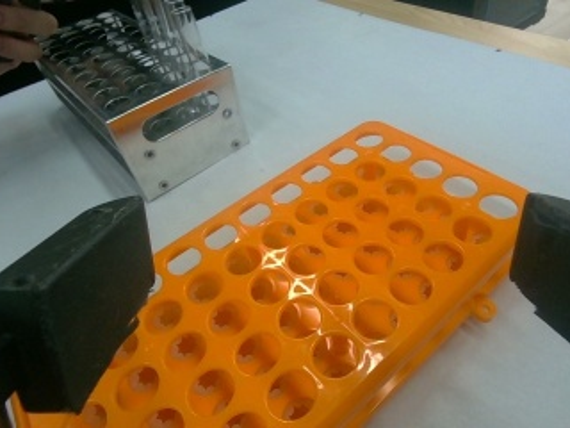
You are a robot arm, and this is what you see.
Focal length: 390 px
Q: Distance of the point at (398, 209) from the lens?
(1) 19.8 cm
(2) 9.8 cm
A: 1
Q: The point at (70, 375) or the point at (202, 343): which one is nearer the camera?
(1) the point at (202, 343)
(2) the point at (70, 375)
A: 2
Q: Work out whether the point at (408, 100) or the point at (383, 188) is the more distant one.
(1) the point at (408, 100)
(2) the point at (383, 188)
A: 1
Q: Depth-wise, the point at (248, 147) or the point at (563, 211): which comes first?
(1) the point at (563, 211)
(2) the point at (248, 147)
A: 1
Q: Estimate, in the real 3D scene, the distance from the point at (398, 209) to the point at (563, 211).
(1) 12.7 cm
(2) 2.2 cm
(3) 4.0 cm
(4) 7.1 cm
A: 1
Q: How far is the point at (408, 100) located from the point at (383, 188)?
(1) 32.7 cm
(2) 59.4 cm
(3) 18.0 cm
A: 3
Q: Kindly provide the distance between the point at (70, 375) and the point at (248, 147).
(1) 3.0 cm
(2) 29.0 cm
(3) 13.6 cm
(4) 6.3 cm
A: 2
